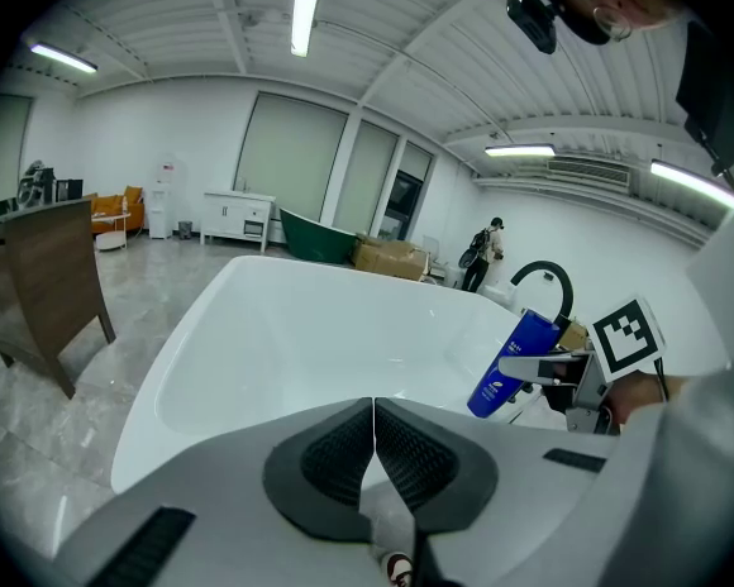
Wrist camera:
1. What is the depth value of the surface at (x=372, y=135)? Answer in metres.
2.873 m
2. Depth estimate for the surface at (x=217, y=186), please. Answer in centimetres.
238.6 cm
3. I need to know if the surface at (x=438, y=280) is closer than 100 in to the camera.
No
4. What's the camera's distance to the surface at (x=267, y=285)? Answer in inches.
25.5 in
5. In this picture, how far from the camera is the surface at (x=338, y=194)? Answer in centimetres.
307.1 cm
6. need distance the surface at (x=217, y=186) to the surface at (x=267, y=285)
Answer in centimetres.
313.5 cm
